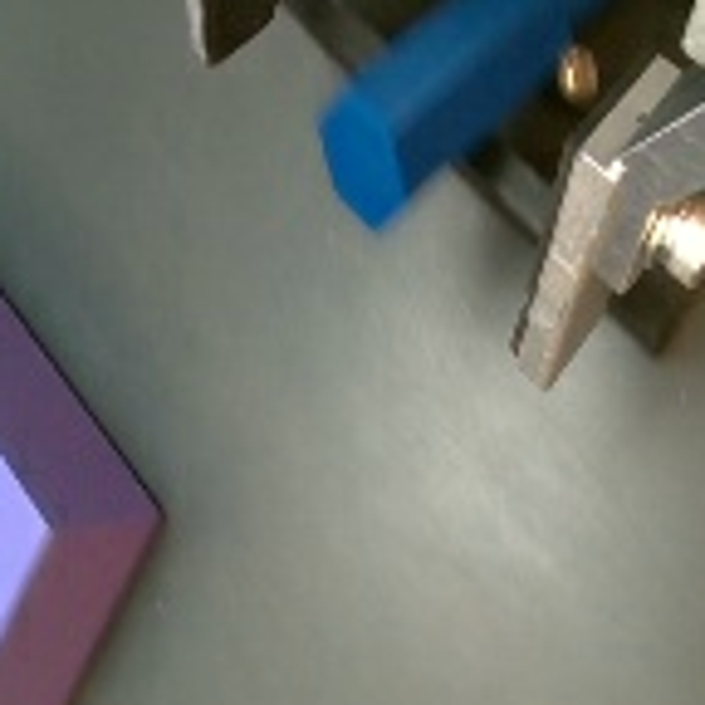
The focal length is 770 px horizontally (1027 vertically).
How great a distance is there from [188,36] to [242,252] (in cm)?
6.2

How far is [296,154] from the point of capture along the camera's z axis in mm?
238

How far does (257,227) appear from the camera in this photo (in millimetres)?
241

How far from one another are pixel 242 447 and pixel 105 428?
2.10 inches

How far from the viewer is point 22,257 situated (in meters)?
0.277

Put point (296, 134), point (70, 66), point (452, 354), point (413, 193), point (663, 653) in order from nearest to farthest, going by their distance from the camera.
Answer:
point (413, 193) < point (663, 653) < point (452, 354) < point (296, 134) < point (70, 66)

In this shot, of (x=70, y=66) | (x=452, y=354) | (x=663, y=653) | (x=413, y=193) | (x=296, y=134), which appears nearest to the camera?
(x=413, y=193)

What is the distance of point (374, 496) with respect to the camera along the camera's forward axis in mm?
221

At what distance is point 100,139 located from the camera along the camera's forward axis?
0.876 feet

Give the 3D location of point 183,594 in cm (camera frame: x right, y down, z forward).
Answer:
(-5.3, 5.7, 24.2)

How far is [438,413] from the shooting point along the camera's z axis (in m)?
0.216

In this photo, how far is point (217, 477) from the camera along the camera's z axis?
0.240 m

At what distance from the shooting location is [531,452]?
206 mm

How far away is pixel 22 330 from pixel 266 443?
0.323 feet

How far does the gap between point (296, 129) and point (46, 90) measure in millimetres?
106

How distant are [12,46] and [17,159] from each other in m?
0.035

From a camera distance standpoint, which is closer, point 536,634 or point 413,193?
point 413,193

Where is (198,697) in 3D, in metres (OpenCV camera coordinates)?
(-0.048, 0.080, 0.238)

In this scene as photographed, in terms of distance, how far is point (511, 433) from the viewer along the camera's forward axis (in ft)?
0.684

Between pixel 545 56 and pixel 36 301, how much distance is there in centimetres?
19.4

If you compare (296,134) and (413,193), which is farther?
(296,134)

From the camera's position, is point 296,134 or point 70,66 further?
point 70,66

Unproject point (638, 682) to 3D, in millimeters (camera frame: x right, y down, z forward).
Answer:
(71, 61, 193)
